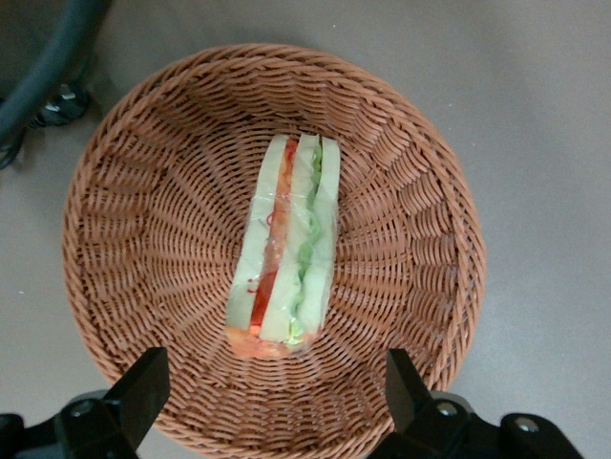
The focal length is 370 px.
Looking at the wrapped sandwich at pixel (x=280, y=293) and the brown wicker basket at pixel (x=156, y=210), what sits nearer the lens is the wrapped sandwich.
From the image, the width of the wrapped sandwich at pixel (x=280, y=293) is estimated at 2.0 inches.
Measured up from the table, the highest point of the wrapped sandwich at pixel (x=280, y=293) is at 5.1 inches.
